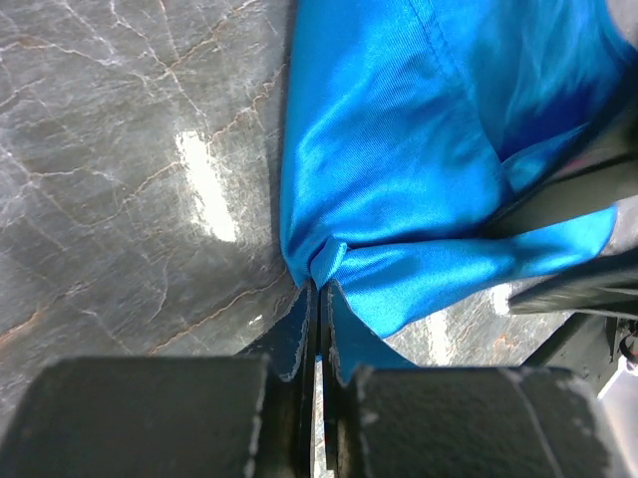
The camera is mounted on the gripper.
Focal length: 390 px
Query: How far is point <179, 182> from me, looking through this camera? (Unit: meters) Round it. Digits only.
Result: 0.12
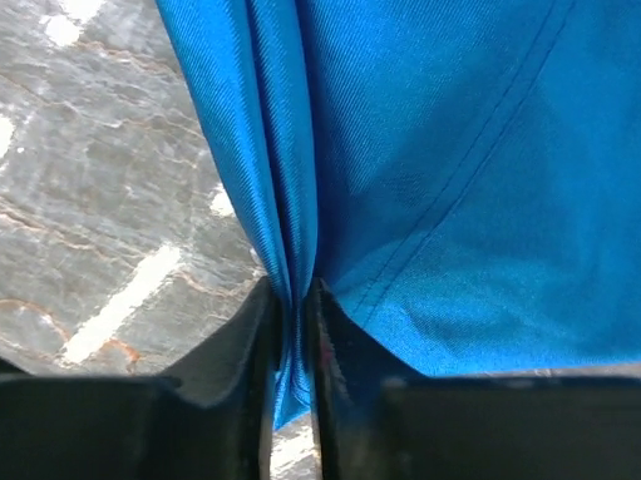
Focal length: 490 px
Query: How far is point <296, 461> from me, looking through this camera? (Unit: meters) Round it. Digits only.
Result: 0.21
